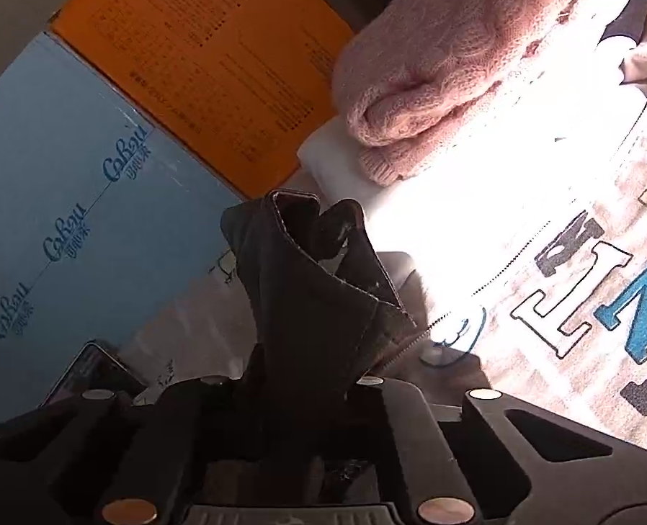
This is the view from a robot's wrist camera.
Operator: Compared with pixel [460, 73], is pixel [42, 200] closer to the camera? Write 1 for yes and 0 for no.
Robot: 0
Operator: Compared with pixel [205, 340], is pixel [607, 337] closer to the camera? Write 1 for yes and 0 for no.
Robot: 1
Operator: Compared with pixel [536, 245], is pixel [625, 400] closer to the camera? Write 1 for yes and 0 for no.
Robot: 1
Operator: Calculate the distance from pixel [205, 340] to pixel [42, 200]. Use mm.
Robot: Estimated: 198 millimetres.
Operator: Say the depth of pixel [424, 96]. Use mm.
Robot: It's 236 millimetres away.
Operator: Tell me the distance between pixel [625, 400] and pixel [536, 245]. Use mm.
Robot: Just about 89 millimetres.
